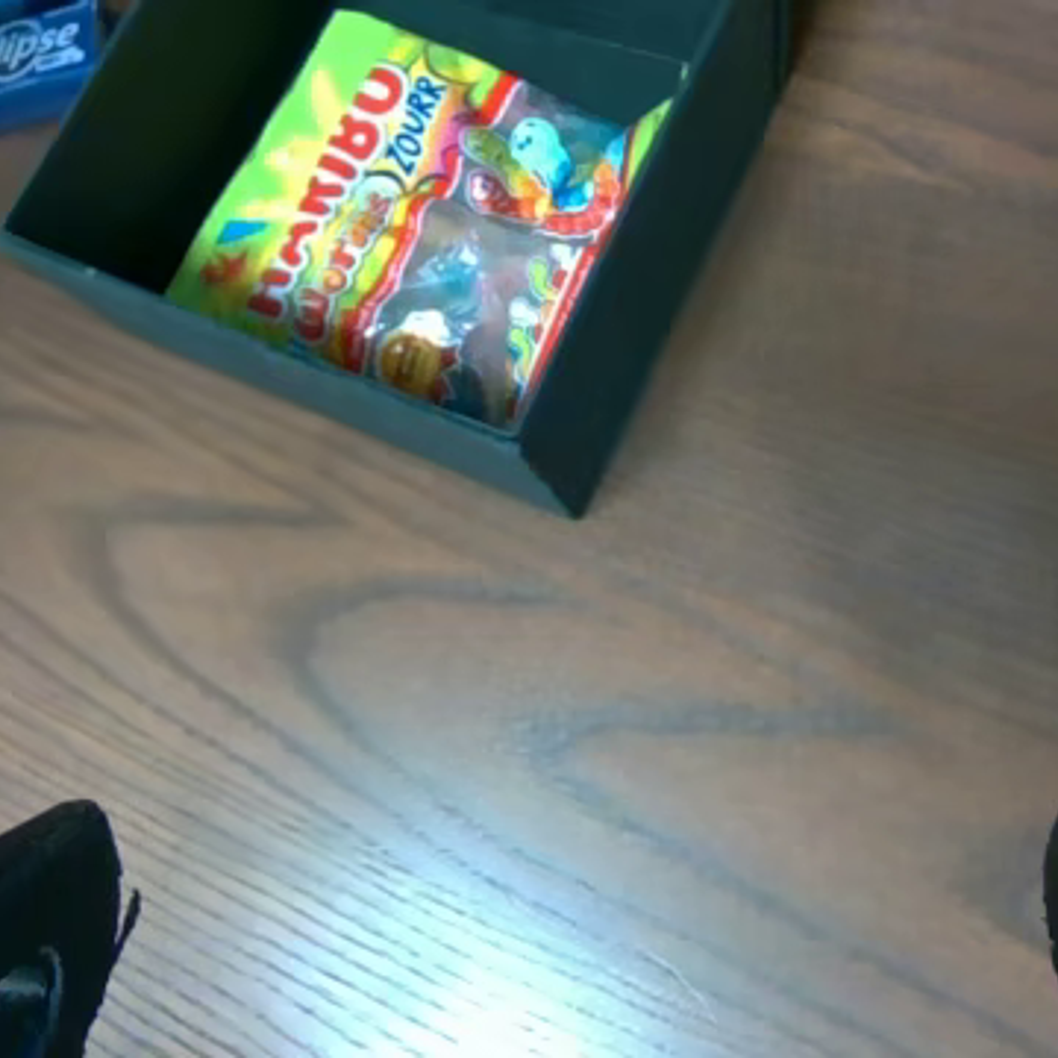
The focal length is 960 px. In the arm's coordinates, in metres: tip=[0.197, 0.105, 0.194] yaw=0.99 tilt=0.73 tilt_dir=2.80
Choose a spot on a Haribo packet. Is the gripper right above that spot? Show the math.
Haribo packet: at (404, 236)
Spot straight below the gripper: (710, 822)
Gap right in the image ~ -0.100 m
Gap up in the image ~ 0.200 m
Image right, in the arm's axes = (cos(yaw), sin(yaw)) = (cos(0.99), sin(0.99)) = (0.549, 0.836)
Image up, in the arm's axes = (-sin(yaw), cos(yaw)) = (-0.836, 0.549)
Move = gap right * image right + gap up * image up = -0.100 * (0.549, 0.836) + 0.200 * (-0.836, 0.549) = (-0.222, 0.026) m
Target = tip + move = (0.197, 0.105) + (-0.222, 0.026) = (-0.025, 0.131) m
Length of the move = sqrt((-0.222)**2 + 0.026**2) = 0.224 m
Lined up (within 0.02 m)? 0.224 >= 0.02, so no
